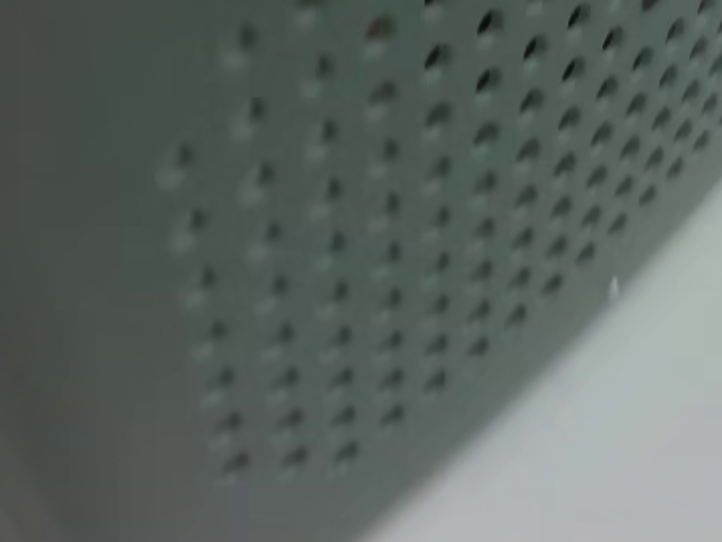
Query: I want to know how far the point at (116,77) is from the point at (205,223). (in mm)
Result: 27mm
Query: What is the true 3D distance from the point at (160,152) to the point at (104,170)? (in mm)
Result: 7mm
Query: Could you estimate how far the point at (116,77) is from the camera? (in mm)
Result: 117mm
Query: what is distance of the point at (253,494) to the camera
(in mm)
Result: 185mm
Query: What's the as-the-crow-flies distance from the point at (627,360) to the point at (253,494)? (in mm)
Result: 107mm
Query: How far does the point at (627,360) lie from the point of view of this shot? (in mm)
Result: 262mm
Query: If I'm looking through this camera, how far away is the point at (104,170)? (in mm)
Result: 123mm
Query: Find out if the point at (282,160) is farther than 80mm from the camera
Result: yes
